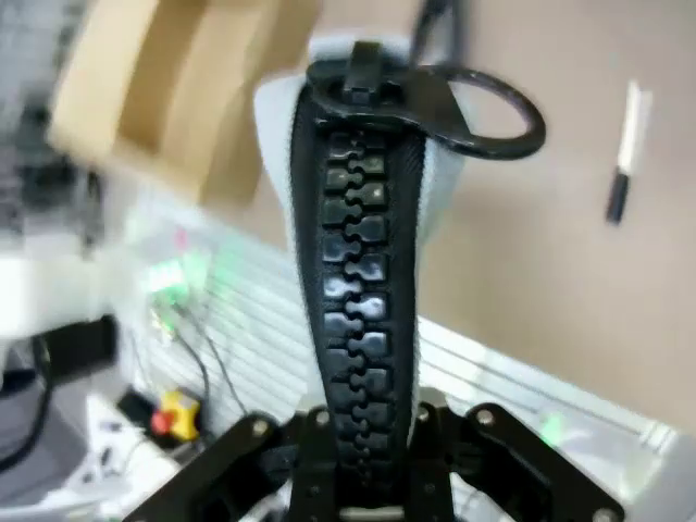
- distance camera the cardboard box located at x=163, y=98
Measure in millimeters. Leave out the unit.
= 457
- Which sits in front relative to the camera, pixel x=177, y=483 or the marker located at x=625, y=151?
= pixel x=177, y=483
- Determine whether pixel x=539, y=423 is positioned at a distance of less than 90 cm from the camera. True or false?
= true
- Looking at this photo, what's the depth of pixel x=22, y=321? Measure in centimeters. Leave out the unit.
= 38.8
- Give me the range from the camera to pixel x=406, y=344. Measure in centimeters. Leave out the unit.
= 7.8
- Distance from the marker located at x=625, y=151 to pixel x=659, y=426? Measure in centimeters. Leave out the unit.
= 39.5
